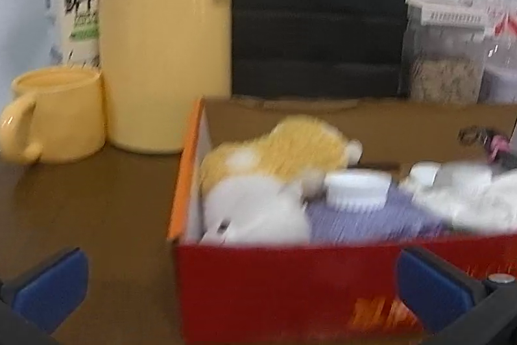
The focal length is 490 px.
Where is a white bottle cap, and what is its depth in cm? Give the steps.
Pixel: (355, 190)
Endpoints: (326, 190), (388, 190)
Size in the image = 388 − 326 = 62 px
True size ≈ 3.9 cm
Distance = focal length × true size ÷ size in the image = 490 × 3.9 ÷ 62 = 30.8 cm
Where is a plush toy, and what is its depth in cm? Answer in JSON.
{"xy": [254, 184], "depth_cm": 27.5}
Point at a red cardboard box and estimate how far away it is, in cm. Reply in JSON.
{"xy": [301, 293], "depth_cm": 22.4}
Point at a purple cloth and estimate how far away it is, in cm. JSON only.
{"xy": [399, 223], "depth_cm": 26.5}
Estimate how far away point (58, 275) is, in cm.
11.7
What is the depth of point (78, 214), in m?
0.37
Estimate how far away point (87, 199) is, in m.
0.40
